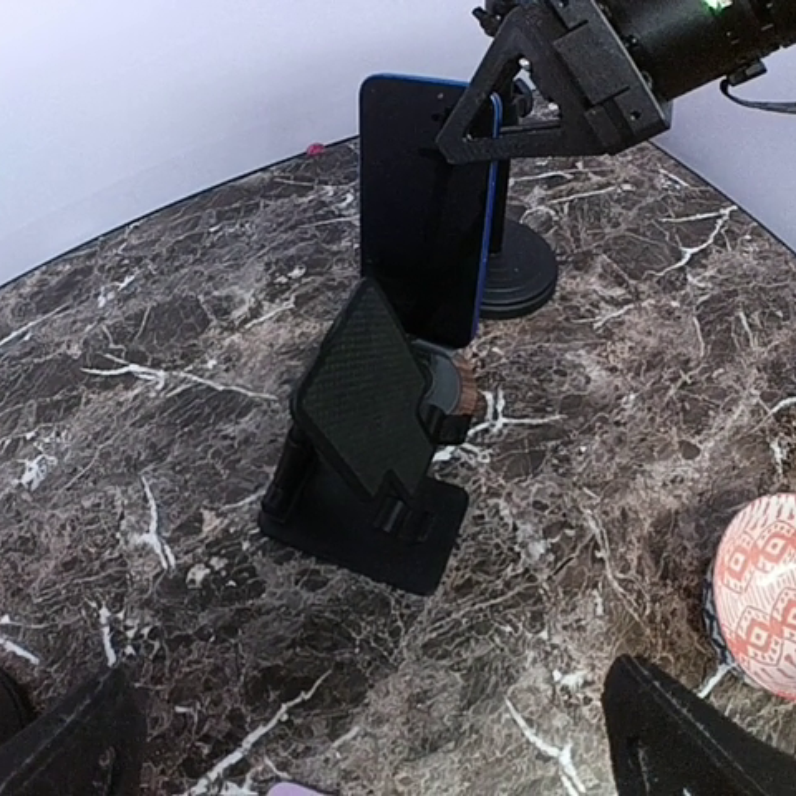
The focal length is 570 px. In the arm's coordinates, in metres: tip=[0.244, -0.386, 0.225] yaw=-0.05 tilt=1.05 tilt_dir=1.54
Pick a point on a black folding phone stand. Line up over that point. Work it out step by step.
Black folding phone stand: at (370, 431)
Going straight down, the gripper lands at: (386, 738)
Error right in the image ≈ -0.003 m
Error up in the image ≈ 0.109 m
Image right, in the arm's axes = (cos(yaw), sin(yaw)) = (cos(-0.05), sin(-0.05)) = (0.999, -0.050)
Image up, in the arm's axes = (-sin(yaw), cos(yaw)) = (0.050, 0.999)
Move = error right × image right + error up × image up = -0.003 × (0.999, -0.050) + 0.109 × (0.050, 0.999) = (0.002, 0.109) m
New position = tip + move = (0.244, -0.386) + (0.002, 0.109) = (0.246, -0.277) m
Length of the move = √(0.002² + 0.109²) = 0.109 m
Lined up to begin with (within 0.02 m)? 0.109 ≥ 0.02, so no
